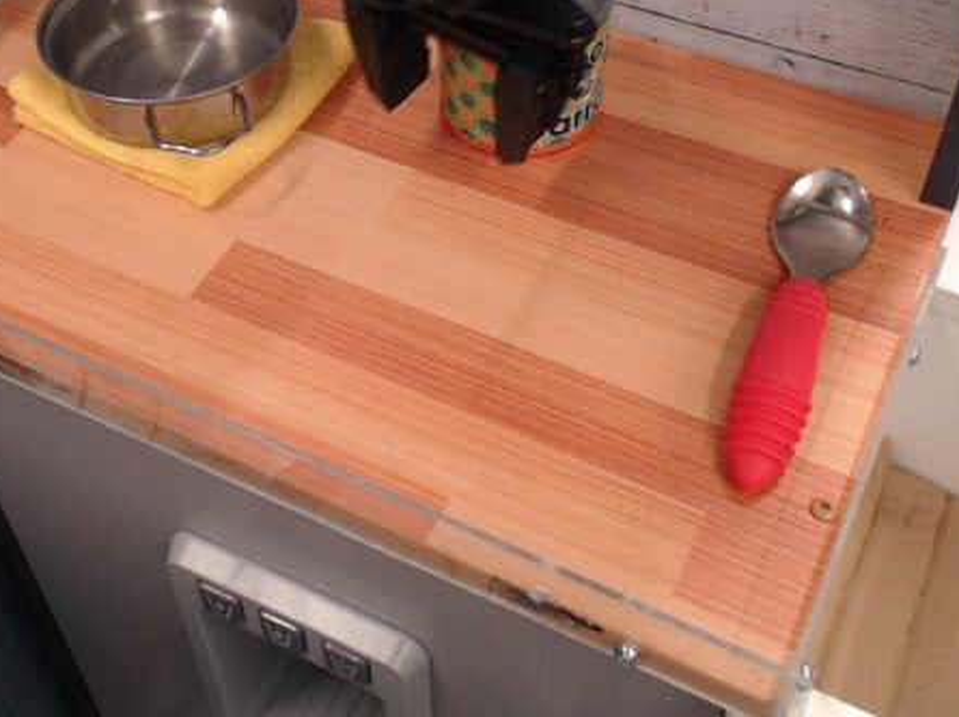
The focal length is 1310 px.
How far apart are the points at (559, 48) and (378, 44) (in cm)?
7.0
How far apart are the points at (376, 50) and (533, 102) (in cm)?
6.5
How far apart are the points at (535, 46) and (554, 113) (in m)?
0.05
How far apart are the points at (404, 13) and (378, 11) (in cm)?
1.0
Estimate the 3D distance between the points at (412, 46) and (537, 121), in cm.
6.8
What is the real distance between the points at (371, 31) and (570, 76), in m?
0.07
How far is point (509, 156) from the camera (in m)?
0.45
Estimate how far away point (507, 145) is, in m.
0.45
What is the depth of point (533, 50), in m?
0.42
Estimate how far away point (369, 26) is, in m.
0.45
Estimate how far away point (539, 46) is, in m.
0.42
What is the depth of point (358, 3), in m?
0.44
